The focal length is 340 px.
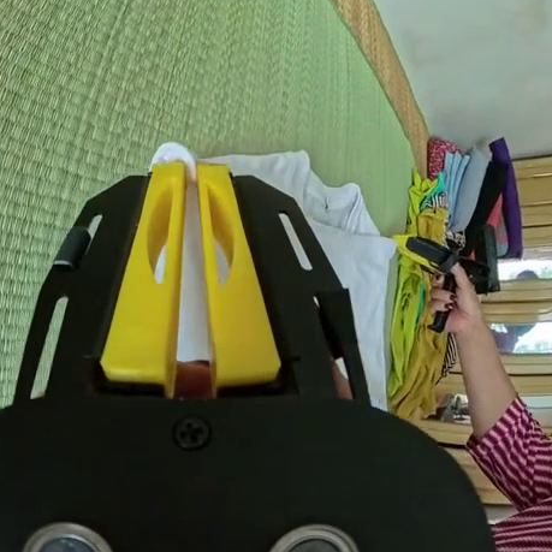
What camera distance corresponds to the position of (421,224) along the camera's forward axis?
99.4 cm

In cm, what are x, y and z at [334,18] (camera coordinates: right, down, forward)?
(13.0, -43.6, 48.0)

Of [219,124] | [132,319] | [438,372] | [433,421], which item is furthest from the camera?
[433,421]

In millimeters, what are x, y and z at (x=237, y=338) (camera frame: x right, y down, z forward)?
(-8, 14, 74)

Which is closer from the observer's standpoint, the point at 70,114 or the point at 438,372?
the point at 70,114

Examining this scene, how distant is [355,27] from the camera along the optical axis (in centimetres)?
57.9

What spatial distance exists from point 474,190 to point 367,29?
0.96 meters

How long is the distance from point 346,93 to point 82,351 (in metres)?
0.58

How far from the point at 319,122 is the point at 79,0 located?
1.149ft

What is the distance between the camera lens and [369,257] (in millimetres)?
597

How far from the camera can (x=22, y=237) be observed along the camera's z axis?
13.9 centimetres

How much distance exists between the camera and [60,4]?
0.402 feet

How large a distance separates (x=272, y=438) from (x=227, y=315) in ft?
0.10

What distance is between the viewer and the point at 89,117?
0.16 meters

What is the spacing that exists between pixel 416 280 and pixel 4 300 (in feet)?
3.10

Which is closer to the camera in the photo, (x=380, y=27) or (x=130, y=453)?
(x=130, y=453)

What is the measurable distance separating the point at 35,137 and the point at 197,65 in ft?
0.50

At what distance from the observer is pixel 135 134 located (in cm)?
19.0

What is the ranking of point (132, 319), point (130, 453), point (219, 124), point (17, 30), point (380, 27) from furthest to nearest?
point (380, 27) → point (219, 124) → point (17, 30) → point (132, 319) → point (130, 453)

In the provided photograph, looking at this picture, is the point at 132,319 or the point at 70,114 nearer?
the point at 132,319

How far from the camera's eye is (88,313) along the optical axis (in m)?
0.07

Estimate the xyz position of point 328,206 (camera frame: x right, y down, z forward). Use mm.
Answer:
(72, -90, 448)

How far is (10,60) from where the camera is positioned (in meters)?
0.11
